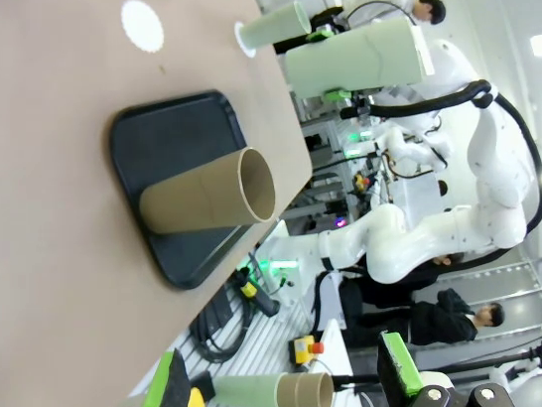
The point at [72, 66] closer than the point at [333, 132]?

Yes.

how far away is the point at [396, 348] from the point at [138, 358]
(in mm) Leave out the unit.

352

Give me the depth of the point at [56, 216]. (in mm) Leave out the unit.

317

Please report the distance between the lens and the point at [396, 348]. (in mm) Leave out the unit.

113

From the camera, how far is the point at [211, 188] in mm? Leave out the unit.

367

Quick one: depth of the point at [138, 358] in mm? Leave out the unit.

373

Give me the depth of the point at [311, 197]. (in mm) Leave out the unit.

2225

